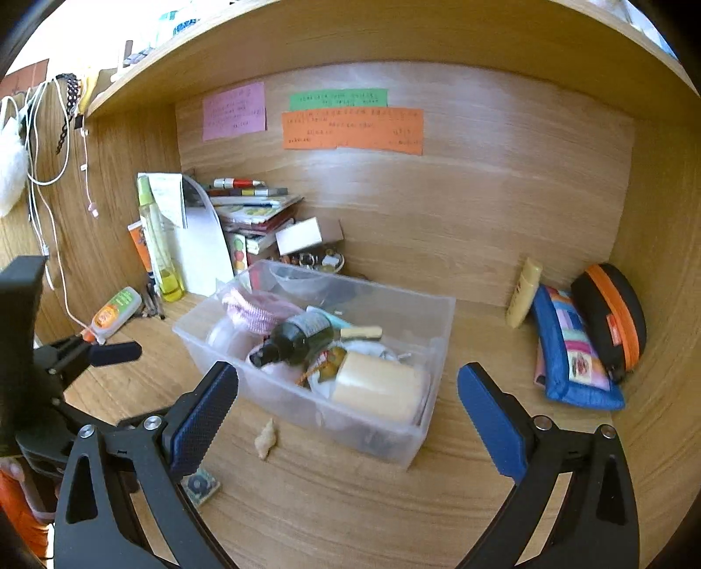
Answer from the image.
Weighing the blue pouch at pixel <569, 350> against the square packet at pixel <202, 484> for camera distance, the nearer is the square packet.
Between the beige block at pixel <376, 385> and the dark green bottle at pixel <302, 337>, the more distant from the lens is the dark green bottle.
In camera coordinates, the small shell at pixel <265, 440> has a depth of 207 mm.
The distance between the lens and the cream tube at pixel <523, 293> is 306 mm.
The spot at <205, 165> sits 430 mm from the camera.
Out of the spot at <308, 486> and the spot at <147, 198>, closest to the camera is the spot at <308, 486>.
